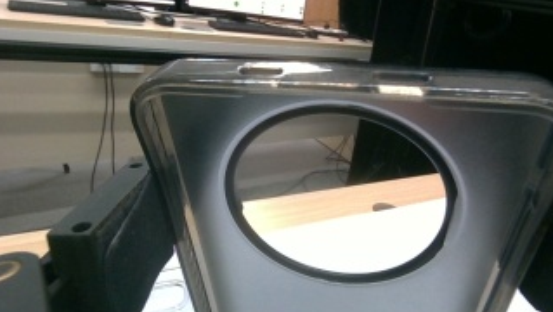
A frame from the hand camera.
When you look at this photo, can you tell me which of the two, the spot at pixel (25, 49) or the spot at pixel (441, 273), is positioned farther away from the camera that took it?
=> The spot at pixel (25, 49)
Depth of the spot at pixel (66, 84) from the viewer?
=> 1.26 metres
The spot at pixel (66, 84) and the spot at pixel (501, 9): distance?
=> 1.55 metres
